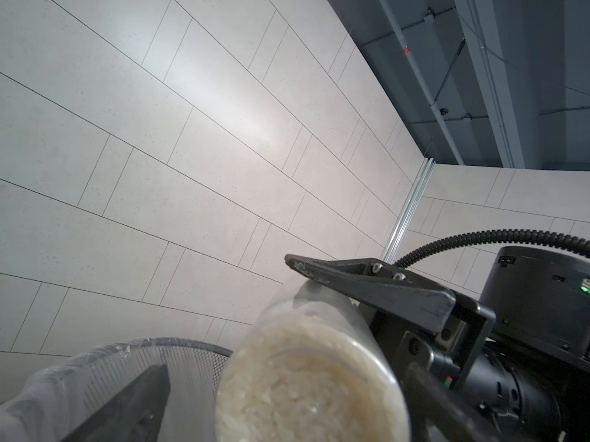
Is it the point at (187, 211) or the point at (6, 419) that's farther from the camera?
the point at (187, 211)
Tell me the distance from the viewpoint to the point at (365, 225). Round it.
87 cm
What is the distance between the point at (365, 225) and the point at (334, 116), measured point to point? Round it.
36 cm
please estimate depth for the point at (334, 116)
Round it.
70 cm
